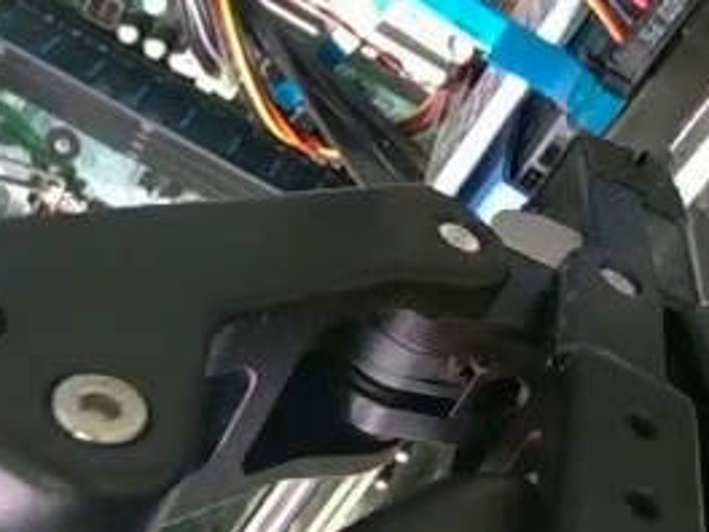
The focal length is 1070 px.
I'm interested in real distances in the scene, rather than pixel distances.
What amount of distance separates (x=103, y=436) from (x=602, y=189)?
0.305ft

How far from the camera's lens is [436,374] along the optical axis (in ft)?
0.371

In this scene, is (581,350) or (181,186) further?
(181,186)

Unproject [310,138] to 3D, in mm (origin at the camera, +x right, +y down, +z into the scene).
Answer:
(-13, -39, 337)

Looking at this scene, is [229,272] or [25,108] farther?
[25,108]

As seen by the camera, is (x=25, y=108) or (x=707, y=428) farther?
(x=25, y=108)

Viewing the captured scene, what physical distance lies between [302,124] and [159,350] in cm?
25.2

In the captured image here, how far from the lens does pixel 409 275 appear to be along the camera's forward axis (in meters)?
0.107

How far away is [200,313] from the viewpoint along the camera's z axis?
0.090m

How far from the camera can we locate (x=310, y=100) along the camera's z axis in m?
0.301

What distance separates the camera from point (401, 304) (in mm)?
109

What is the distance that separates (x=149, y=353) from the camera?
0.084 m

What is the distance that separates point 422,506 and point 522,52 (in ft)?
0.405

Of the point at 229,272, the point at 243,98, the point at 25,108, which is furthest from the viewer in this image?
the point at 25,108

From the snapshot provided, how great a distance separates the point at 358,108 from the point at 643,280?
0.181 meters

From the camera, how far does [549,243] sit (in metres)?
0.136

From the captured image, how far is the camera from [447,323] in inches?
4.41

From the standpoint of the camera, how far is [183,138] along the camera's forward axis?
1.152 feet

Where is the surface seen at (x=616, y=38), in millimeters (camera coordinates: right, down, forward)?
(47, -41, 187)

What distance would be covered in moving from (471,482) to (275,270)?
0.026 meters

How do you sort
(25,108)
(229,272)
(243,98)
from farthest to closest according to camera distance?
(25,108)
(243,98)
(229,272)

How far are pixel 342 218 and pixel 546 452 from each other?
1.31 inches

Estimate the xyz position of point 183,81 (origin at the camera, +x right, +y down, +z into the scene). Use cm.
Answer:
(-5.4, -5.9, 35.7)
